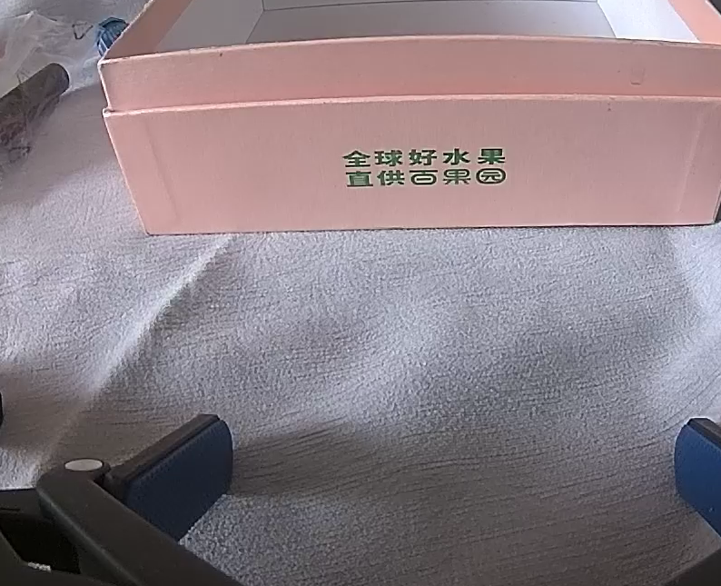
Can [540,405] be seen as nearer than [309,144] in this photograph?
Yes

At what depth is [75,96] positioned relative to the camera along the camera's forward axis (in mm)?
326

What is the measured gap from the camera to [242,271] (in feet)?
0.695

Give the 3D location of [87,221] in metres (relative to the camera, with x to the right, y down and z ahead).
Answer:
(-0.105, -0.026, 0.243)

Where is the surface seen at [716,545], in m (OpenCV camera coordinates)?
(0.075, 0.056, 0.125)

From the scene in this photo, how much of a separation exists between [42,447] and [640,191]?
192 mm

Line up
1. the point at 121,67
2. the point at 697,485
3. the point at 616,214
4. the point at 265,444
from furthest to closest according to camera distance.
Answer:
the point at 616,214
the point at 121,67
the point at 265,444
the point at 697,485

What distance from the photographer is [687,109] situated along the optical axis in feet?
0.587

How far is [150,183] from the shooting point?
21.5 centimetres

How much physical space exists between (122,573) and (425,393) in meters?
0.110

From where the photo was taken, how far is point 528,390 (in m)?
0.165

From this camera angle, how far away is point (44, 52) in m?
0.315

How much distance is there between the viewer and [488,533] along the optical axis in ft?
0.447

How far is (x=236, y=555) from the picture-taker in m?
0.138

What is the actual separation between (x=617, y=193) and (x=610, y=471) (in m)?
0.096

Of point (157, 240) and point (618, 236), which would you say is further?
point (157, 240)

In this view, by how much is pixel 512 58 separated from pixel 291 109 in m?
0.065

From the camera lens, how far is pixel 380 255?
8.31 inches

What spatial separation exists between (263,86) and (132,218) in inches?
3.28

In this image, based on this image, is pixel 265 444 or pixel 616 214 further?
pixel 616 214

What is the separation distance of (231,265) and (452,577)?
4.81 inches

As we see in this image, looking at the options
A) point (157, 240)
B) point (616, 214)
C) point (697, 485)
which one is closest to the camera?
point (697, 485)

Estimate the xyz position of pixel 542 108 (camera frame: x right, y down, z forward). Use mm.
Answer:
(52, -53, 184)
